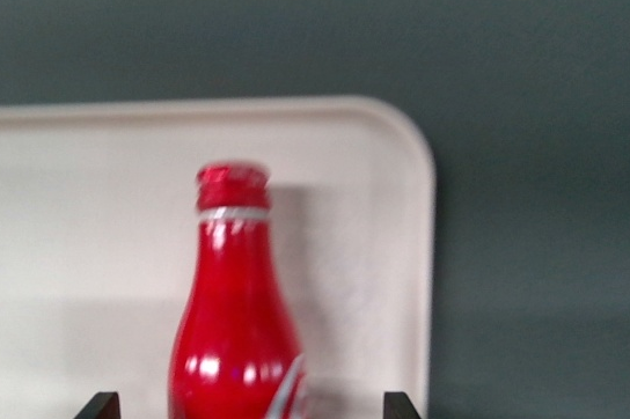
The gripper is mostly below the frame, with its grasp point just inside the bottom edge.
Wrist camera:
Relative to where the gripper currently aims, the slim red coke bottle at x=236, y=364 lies 0.4 centimetres left and 0.9 centimetres up.
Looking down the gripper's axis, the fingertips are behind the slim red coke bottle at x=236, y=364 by 1.2 centimetres.
